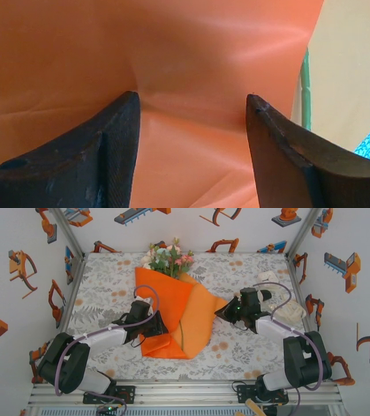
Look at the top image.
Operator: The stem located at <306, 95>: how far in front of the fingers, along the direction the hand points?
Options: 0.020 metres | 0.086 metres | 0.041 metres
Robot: 0.041 metres
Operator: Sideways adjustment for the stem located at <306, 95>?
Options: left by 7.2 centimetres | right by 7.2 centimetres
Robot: right by 7.2 centimetres
